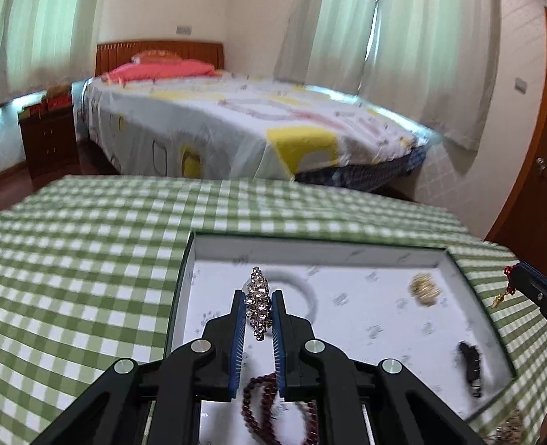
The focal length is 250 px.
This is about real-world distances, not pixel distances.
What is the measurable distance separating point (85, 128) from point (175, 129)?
5.919 ft

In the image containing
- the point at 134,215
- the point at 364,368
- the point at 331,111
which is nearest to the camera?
the point at 364,368

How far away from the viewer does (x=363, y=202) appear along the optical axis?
471mm

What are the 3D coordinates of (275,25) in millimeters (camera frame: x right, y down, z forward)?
(48, -1823, 1779)

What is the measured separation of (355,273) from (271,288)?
10.2cm

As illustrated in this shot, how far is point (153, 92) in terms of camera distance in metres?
0.783

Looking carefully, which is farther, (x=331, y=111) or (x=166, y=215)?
(x=331, y=111)

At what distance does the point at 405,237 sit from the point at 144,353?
0.361 metres

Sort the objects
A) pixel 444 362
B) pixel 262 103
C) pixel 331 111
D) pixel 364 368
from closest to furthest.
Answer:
1. pixel 364 368
2. pixel 444 362
3. pixel 262 103
4. pixel 331 111

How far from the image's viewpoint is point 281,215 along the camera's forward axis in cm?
33.4

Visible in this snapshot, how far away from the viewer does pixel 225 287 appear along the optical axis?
222 millimetres

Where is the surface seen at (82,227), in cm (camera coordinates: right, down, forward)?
(-23.9, 0.3, 24.6)

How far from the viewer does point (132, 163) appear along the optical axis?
852mm

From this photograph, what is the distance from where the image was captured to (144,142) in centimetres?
72.5

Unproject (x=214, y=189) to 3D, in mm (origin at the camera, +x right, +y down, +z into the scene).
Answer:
(-89, -50, 370)

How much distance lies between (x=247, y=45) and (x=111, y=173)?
1.826 metres

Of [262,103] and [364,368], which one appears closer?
[364,368]

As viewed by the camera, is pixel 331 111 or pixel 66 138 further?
pixel 66 138

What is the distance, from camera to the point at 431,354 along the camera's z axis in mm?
188

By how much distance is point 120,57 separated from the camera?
1512 mm

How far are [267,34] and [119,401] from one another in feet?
8.498

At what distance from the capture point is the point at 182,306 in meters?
0.177

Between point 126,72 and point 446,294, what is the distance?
212.2 centimetres
